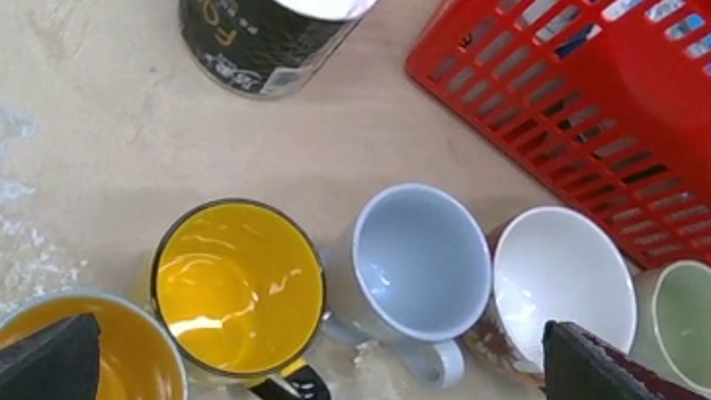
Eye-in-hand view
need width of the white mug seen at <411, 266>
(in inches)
Best guess: 3.6 inches.
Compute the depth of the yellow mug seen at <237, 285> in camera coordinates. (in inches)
Roughly 17.1 inches from the viewpoint.
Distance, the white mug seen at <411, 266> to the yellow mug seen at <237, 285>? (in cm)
About 10.4 centimeters apart.
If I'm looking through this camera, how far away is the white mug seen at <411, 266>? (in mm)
Around 458 millimeters.
